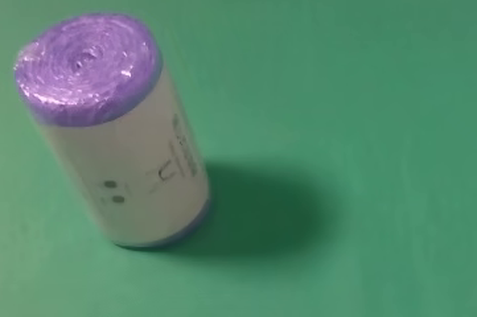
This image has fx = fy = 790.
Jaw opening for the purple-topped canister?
62 mm

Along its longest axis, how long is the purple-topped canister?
125 mm

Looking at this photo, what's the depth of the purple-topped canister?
355 mm

